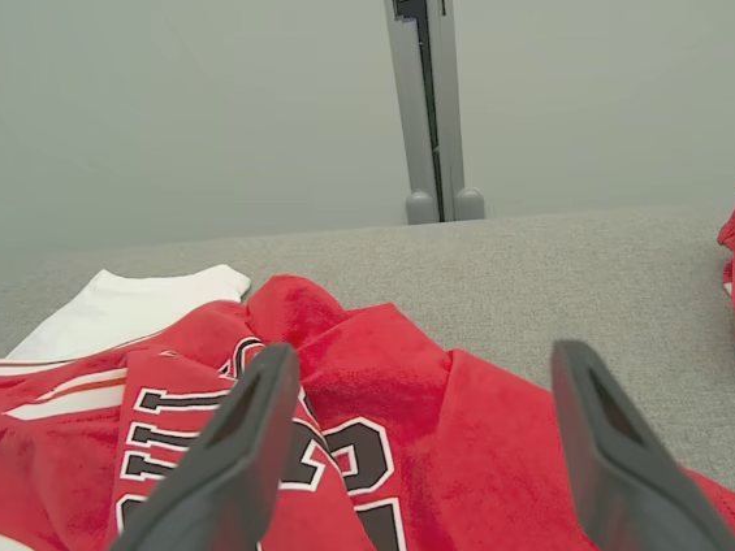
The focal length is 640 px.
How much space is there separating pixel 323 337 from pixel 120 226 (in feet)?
2.501

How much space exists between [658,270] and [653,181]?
486 millimetres

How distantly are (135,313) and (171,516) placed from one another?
0.416 meters

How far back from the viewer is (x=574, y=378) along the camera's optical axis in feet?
0.318

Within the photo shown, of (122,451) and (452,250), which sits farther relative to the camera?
(452,250)

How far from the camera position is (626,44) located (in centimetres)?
77.8

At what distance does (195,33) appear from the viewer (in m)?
0.847

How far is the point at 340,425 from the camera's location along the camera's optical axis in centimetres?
31.7

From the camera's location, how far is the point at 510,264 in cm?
46.3

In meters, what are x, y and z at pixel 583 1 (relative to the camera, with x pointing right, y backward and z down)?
(0.256, -0.763, -0.323)

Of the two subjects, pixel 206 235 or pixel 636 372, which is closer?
pixel 636 372

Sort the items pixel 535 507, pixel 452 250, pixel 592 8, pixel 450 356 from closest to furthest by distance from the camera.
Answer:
pixel 535 507, pixel 450 356, pixel 452 250, pixel 592 8

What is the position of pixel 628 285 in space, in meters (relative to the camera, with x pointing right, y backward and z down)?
(0.171, -0.415, 0.007)

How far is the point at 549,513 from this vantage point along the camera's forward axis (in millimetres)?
247

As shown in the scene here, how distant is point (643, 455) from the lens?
3.21 inches

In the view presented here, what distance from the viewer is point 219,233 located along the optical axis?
98.9 centimetres

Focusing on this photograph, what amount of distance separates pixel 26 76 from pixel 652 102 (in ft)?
2.718

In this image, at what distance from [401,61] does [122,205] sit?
469 mm

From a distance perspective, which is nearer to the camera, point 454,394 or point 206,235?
point 454,394

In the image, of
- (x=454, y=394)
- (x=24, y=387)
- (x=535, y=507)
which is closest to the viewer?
(x=535, y=507)

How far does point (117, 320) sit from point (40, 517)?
18.1 cm

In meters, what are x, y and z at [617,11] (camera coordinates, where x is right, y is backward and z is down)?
(0.296, -0.762, -0.314)

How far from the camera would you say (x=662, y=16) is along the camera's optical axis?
75.4 cm
